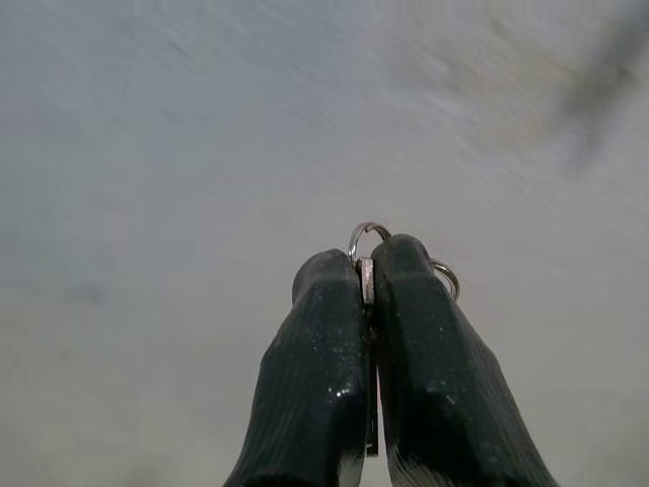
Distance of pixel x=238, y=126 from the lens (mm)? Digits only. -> 173
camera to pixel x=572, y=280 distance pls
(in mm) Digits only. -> 221
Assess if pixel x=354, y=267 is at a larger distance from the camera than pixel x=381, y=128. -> no
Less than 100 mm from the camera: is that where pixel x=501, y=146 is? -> no
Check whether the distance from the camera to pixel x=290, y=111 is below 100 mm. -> no
